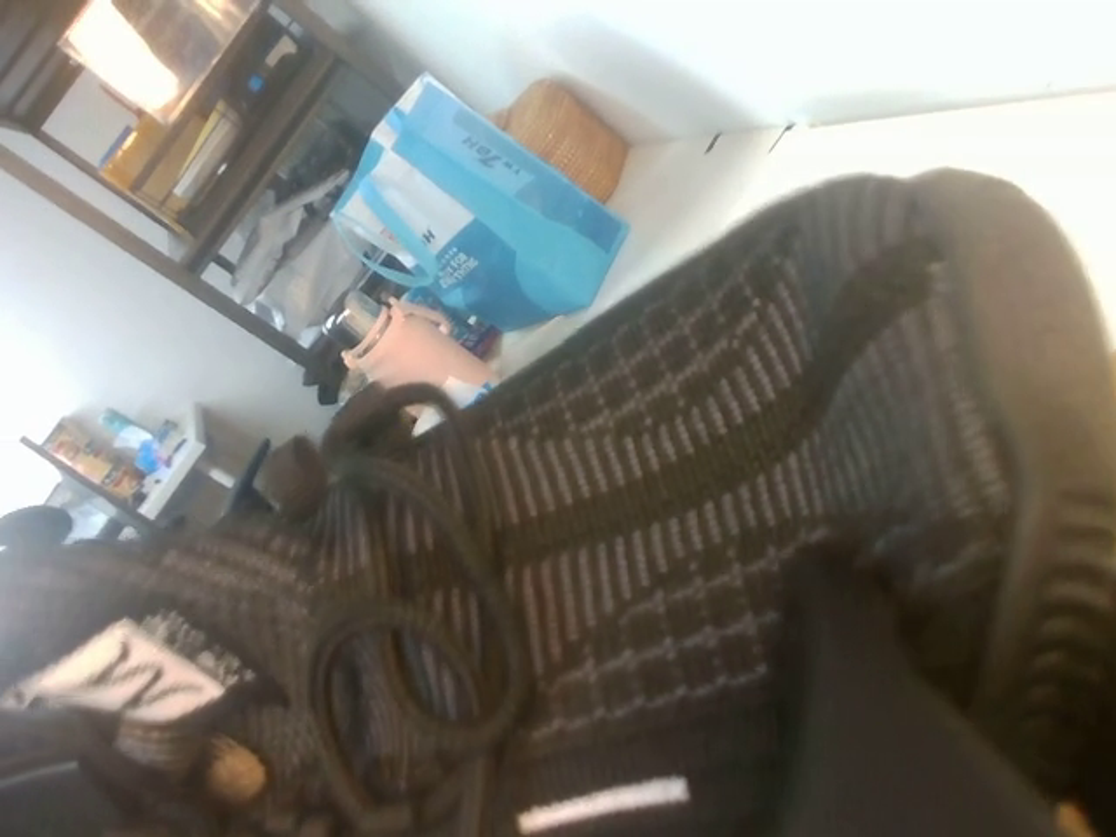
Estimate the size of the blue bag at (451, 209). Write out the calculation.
Real size ≈ 28.4 cm
Endpoints: (366, 146), (582, 306)
Size in the image = √((582 − 366)² + (306 − 146)²) = 269 px
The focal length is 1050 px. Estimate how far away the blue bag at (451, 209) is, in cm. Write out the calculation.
Distance from the camera = focal length × real size ÷ size in the image = 1050 × 28.4 ÷ 269 = 110.9 cm
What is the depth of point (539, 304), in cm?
117.7
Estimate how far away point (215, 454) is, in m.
2.692
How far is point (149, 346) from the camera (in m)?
2.565
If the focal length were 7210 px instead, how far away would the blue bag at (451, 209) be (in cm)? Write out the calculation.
Distance from the camera = focal length × real size ÷ size in the image = 7210 × 28.4 ÷ 269 = 761.2 cm
